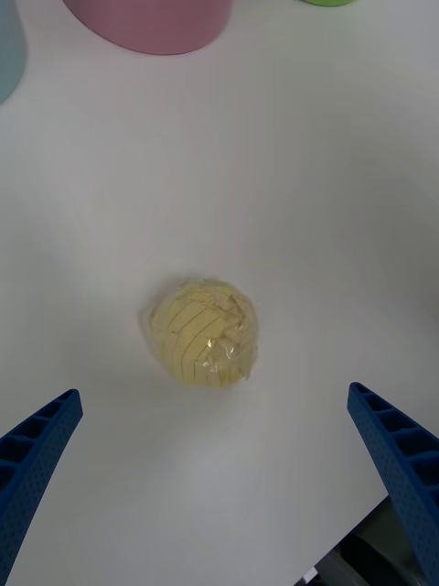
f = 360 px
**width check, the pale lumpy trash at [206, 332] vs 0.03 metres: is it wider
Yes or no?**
yes

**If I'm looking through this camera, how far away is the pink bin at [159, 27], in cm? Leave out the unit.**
27.3

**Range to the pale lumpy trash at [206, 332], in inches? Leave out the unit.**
7.5

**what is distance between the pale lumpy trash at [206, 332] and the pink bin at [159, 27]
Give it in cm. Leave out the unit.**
24.2

